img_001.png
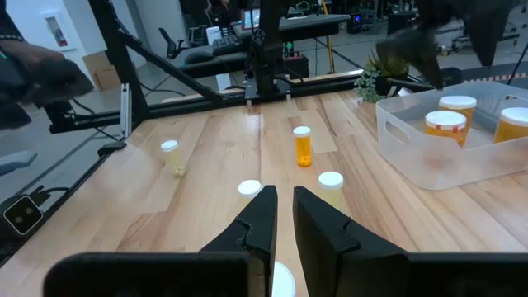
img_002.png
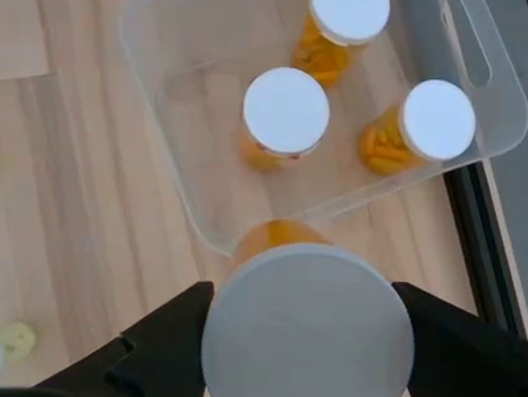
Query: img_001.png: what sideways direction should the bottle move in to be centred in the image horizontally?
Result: right
